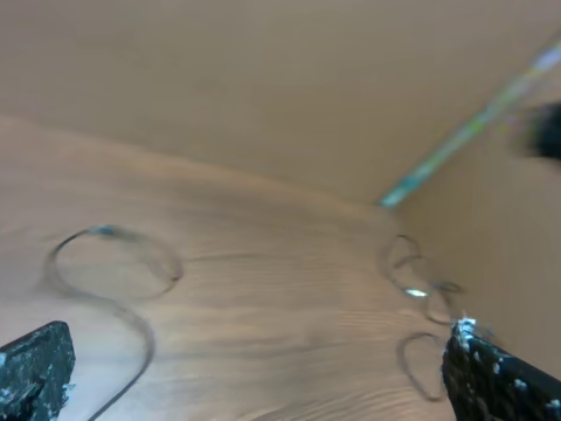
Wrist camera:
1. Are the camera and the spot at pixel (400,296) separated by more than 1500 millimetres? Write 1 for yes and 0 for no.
0
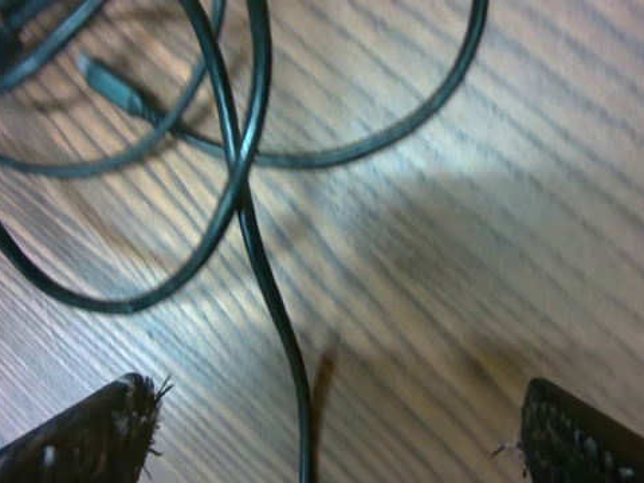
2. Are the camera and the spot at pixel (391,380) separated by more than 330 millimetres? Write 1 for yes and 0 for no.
0
